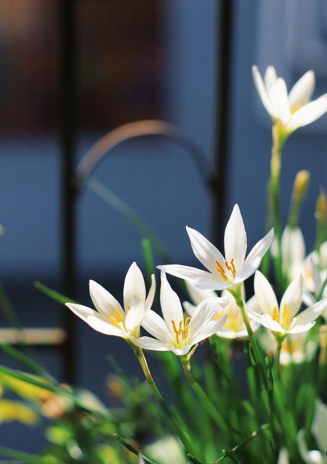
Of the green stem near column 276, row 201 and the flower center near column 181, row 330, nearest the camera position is the flower center.
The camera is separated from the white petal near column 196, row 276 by 0.390 m.
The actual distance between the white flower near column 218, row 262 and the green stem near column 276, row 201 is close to 0.086 m.
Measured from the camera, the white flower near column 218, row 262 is 0.401 m away.
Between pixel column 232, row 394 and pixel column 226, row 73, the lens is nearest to pixel column 232, row 394.
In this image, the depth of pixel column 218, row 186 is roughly 0.669 m.
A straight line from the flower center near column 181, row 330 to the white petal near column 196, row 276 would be 0.027 m long.
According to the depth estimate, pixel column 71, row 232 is 0.652 m from the camera.
